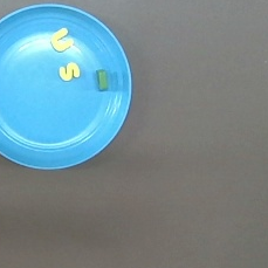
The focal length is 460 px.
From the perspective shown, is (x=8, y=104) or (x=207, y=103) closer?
(x=8, y=104)

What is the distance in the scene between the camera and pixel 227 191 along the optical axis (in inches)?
24.93

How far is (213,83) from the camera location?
23.67 inches

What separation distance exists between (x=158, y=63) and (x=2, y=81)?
193 mm

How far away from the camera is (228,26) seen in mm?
592

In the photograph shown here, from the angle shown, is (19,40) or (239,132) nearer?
(19,40)

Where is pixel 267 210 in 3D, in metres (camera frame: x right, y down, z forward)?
(0.175, 0.103, 0.651)

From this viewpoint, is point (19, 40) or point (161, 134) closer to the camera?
point (19, 40)

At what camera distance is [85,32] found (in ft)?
1.787

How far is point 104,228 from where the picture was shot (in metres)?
0.607

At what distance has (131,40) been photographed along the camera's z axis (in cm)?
56.9

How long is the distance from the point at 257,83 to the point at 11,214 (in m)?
0.357

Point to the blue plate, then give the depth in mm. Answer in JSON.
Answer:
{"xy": [28, 112], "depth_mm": 550}

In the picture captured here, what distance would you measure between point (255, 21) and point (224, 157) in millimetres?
172

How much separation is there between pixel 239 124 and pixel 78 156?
0.213 metres

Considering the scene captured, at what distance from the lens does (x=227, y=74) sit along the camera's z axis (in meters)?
0.603

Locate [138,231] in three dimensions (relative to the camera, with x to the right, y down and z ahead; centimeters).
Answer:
(0.5, 13.0, 61.7)

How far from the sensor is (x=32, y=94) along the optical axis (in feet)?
1.794
